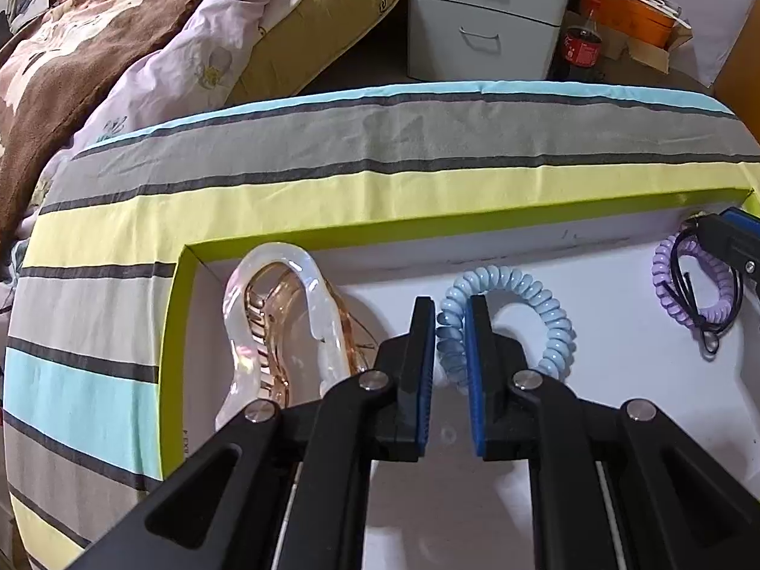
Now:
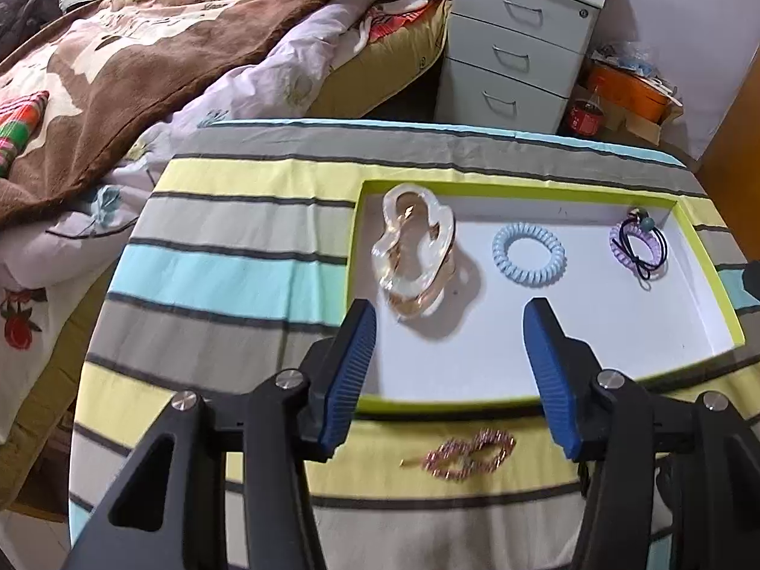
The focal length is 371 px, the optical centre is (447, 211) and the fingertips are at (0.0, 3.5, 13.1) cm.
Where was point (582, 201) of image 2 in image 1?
[602, 216]
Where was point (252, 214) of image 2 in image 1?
[94, 297]
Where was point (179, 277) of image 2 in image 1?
[43, 395]
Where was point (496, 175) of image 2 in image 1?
[447, 170]
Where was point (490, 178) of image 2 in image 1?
[436, 182]
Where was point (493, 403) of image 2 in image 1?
out of view
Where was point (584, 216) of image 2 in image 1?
[607, 235]
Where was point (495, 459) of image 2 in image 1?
out of view
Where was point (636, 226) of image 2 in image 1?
[695, 242]
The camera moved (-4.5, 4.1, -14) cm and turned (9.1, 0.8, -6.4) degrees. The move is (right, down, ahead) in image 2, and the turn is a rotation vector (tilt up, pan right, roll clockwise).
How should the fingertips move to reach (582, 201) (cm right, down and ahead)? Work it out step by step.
Match in image 1: (602, 216)
Lens distortion: small
With the camera's turn undone = (602, 216) rotated by (-9.1, -0.8, 6.4) degrees = (594, 293)
Shift in y = 293 − 201 = 92 px
Pixels from centre = 293 − 211 = 82 px
Depth = (focal length × move down − pixels from centre × move ahead) / shift = (371 × 4.1 − 82 × (-14)) / 92 = (1521.1 − (-1148)) / 92 = 2669.1 / 92 = 29.0 cm
Right of the camera ≈ 11.0 cm
Down from the camera ≈ -0.8 cm
Offset = (right, down, depth) − fingertips = (11.0, -0.8, 29.0) − (0.0, 3.5, 13.1) = (11.0, -4.3, 15.9) cm
Between the fingers? no
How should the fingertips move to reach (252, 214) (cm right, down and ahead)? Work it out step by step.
Match in image 1: (94, 297)
Lens distortion: too large to triangulate
Depth ≈ 25.5 cm
Right of the camera ≈ -14.9 cm
Down from the camera ≈ 0.2 cm
Offset = (right, down, depth) − fingertips = (-14.9, 0.2, 25.5) − (0.0, 3.5, 13.1) = (-14.9, -3.3, 12.4) cm
Between the fingers? no
